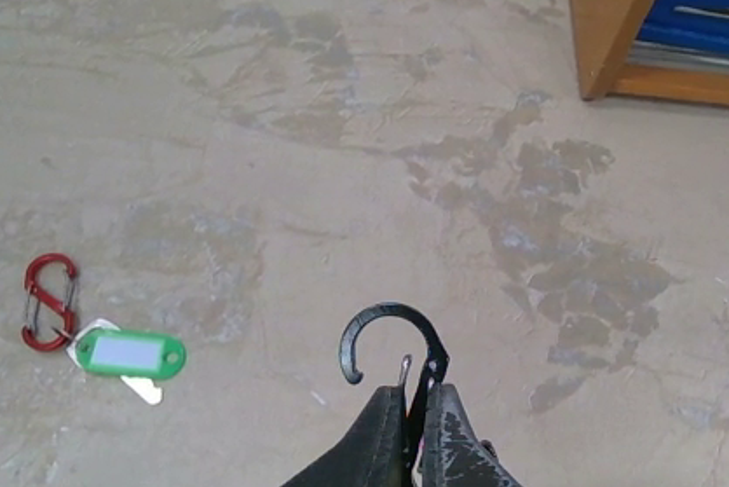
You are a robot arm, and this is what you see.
Q1. To push the blue stapler off the nearer of the photo's left and right edges, which side of it do I poke, right or left?
A1. left

Q2. If you numbered the green-tagged key near <107, 351> and the blue stapler from left to right, which would get number 1: the green-tagged key near <107, 351> or the blue stapler?
A2. the green-tagged key

Q3. In top-left-origin pixel coordinates, is the y of the blue stapler minus the y of the green-tagged key near <107, 351> positive or negative?
A3. negative

